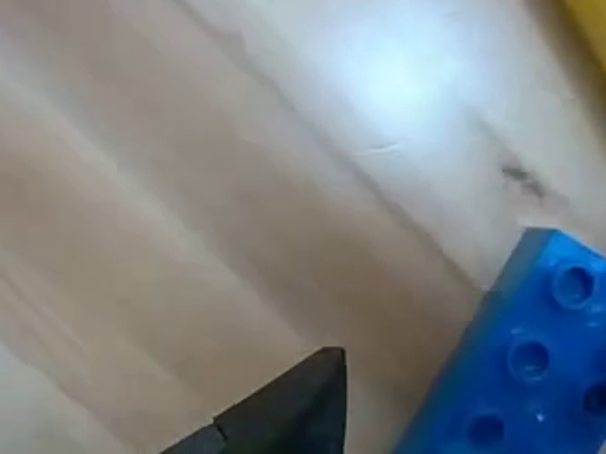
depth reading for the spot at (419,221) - 5.2 inches
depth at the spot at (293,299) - 5.3 inches
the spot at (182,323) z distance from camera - 5.4 inches
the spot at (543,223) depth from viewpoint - 5.0 inches
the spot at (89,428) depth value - 5.5 inches
